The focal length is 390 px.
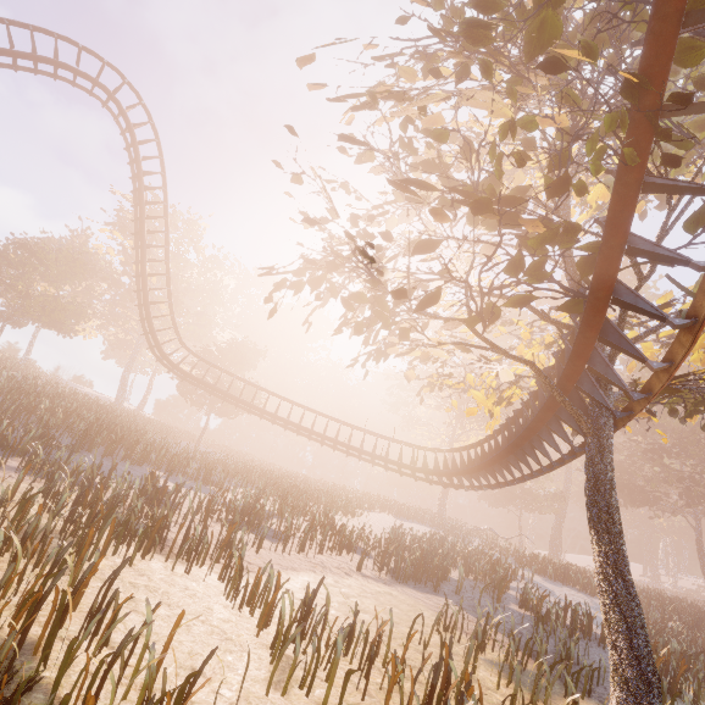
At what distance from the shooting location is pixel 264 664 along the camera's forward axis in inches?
251

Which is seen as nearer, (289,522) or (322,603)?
(322,603)

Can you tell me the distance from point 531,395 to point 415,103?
30.5ft

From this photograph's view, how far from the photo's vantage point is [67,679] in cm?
476

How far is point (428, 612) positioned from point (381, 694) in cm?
528

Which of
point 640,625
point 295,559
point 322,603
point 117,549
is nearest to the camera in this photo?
point 640,625

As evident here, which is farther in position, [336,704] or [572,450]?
[572,450]

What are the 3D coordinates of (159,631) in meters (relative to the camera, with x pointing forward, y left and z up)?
(6.36, 3.19, -4.61)

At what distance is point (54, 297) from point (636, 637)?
41935 millimetres

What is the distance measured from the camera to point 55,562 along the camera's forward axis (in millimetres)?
5688

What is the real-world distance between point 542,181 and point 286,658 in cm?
1939

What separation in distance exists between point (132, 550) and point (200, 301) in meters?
41.4

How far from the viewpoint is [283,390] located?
67.7 meters

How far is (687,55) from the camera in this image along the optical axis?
5409 mm

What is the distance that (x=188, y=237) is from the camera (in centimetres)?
4825

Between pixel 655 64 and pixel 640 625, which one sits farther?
pixel 640 625

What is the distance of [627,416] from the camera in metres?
8.34

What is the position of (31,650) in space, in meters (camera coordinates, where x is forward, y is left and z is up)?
(5.05, 4.21, -3.91)

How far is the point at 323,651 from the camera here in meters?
7.37

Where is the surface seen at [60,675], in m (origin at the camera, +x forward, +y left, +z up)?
(4.30, 3.26, -3.61)

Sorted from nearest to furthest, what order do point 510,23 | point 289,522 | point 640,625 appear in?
point 640,625
point 510,23
point 289,522

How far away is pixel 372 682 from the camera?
6849mm

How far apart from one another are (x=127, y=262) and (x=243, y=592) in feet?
131
